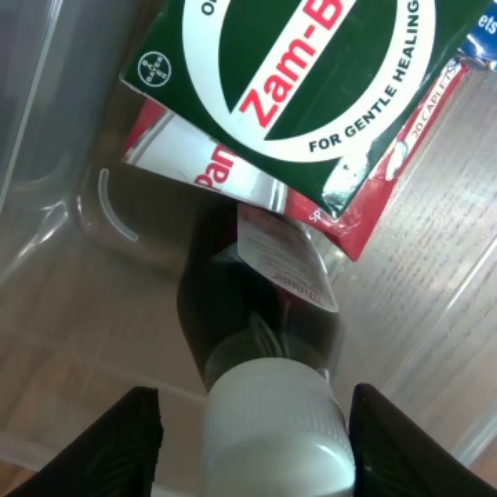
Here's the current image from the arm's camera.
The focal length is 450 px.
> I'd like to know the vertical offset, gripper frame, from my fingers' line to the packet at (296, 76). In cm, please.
Moving 6.3 cm up aligns it.
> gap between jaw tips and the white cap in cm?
Around 2.2 cm to the white cap.
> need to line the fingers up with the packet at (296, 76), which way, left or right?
Confirmed: right.
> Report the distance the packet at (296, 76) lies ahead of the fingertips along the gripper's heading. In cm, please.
It's 3.7 cm.
